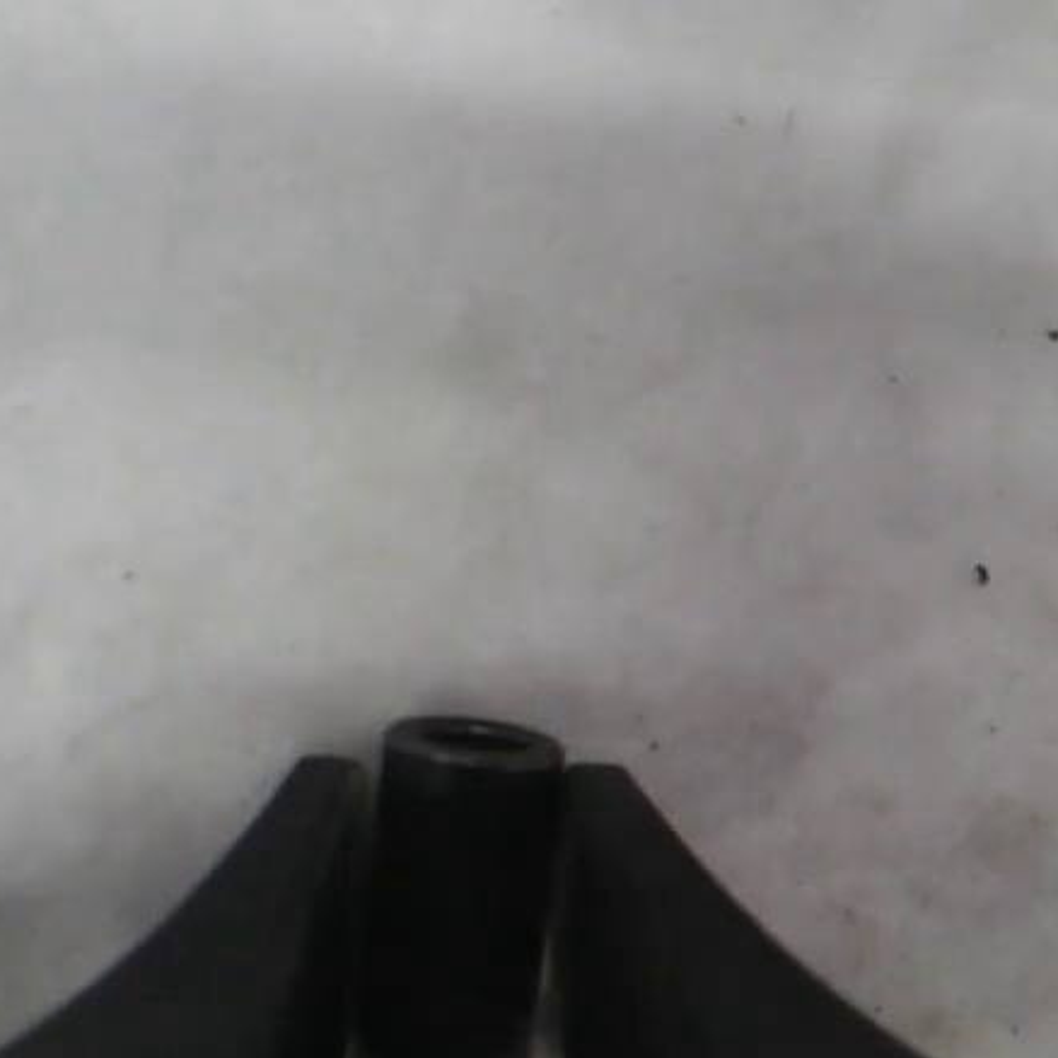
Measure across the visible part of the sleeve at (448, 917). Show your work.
Physical size ~ 1.7 cm
Edge pixels: (364, 908), (546, 929)
Size in pixels = sqrt((546 - 364)**2 + (929 - 908)**2) = 183 px
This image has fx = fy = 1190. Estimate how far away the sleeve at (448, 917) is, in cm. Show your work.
Distance = focal length * physical size / size in pixels = 1190 * 1.7 / 183 = 11.1 cm
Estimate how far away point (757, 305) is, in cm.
12.5
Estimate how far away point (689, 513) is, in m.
0.13
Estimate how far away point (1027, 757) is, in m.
0.14
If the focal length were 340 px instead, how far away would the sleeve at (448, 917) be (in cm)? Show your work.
Distance = focal length * physical size / size in pixels = 340 * 1.7 / 183 = 3.2 cm
